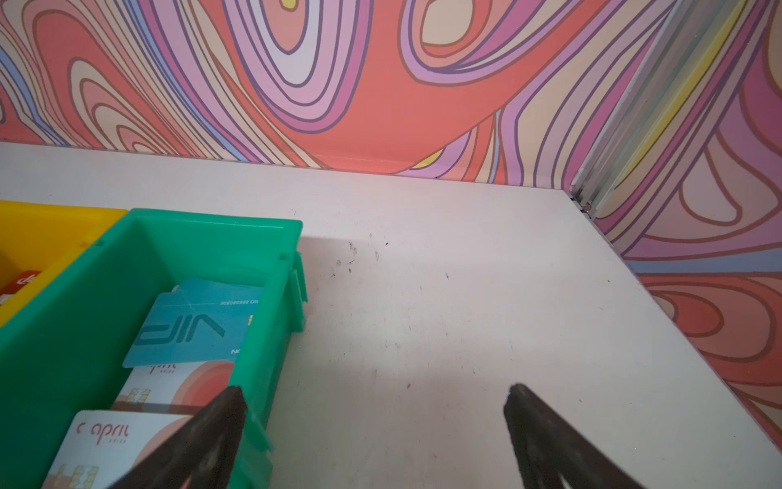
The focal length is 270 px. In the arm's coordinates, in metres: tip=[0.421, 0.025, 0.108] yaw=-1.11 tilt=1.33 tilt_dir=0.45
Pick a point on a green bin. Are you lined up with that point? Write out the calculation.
Green bin: at (63, 338)
Going straight down, the gripper lands at: (364, 475)
Offset right in the image ≈ -0.156 m
Offset up in the image ≈ 0.038 m
Image right, in the arm's axes = (cos(yaw), sin(yaw)) = (cos(-1.11), sin(-1.11)) = (0.445, -0.896)
Image up, in the arm's axes = (-sin(yaw), cos(yaw)) = (0.896, 0.445)
Move = offset right × image right + offset up × image up = -0.156 × (0.445, -0.896) + 0.038 × (0.896, 0.445) = (-0.035, 0.157) m
Goal = tip + move = (0.421, 0.025) + (-0.035, 0.157) = (0.386, 0.182) m
Distance to move = √((-0.035)² + 0.157²) = 0.161 m
Lined up (within 0.02 m)? 0.161 ≥ 0.02, so no
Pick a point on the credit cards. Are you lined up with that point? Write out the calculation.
Credit cards: at (186, 330)
Going straight down, the gripper lands at: (364, 475)
Offset right in the image ≈ -0.125 m
Offset up in the image ≈ 0.069 m
Image right, in the arm's axes = (cos(yaw), sin(yaw)) = (cos(-1.11), sin(-1.11)) = (0.445, -0.896)
Image up, in the arm's axes = (-sin(yaw), cos(yaw)) = (0.896, 0.445)
Move = offset right × image right + offset up × image up = -0.125 × (0.445, -0.896) + 0.069 × (0.896, 0.445) = (0.006, 0.143) m
Goal = tip + move = (0.421, 0.025) + (0.006, 0.143) = (0.427, 0.168) m
Distance to move = √(0.006² + 0.143²) = 0.143 m
Lined up (within 0.02 m)? 0.143 ≥ 0.02, so no
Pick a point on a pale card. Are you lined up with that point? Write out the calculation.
Pale card: at (101, 432)
Going straight down, the gripper lands at: (364, 475)
Offset right in the image ≈ -0.143 m
Offset up in the image ≈ 0.012 m
Image right, in the arm's axes = (cos(yaw), sin(yaw)) = (cos(-1.11), sin(-1.11)) = (0.445, -0.896)
Image up, in the arm's axes = (-sin(yaw), cos(yaw)) = (0.896, 0.445)
Move = offset right × image right + offset up × image up = -0.143 × (0.445, -0.896) + 0.012 × (0.896, 0.445) = (-0.053, 0.133) m
Goal = tip + move = (0.421, 0.025) + (-0.053, 0.133) = (0.368, 0.158) m
Distance to move = √((-0.053)² + 0.133²) = 0.143 m
Lined up (within 0.02 m)? 0.143 ≥ 0.02, so no
